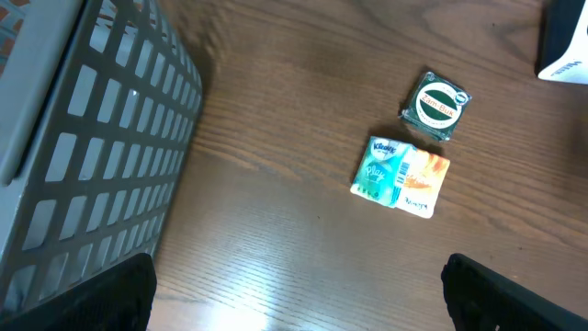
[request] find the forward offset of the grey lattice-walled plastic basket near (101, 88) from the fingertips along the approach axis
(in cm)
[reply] About 10.1 cm, forward only.
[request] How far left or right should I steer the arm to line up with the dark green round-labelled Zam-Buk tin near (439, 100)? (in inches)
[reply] Probably 6.8 in to the right.
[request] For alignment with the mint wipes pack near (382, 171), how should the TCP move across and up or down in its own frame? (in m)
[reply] Aligning the claw with the mint wipes pack near (382, 171) in gripper coordinates takes 0.098 m to the right and 0.083 m down.
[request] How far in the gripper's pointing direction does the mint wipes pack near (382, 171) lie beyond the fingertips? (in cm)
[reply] I'd say 23.3 cm.
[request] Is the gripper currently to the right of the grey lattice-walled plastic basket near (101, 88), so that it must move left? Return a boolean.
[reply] true
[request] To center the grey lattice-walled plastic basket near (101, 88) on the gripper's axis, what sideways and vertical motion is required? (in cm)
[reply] You'd move 11.2 cm to the left and 3.7 cm up.
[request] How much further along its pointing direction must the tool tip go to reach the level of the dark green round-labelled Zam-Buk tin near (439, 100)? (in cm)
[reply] 28.8 cm along the approach axis.
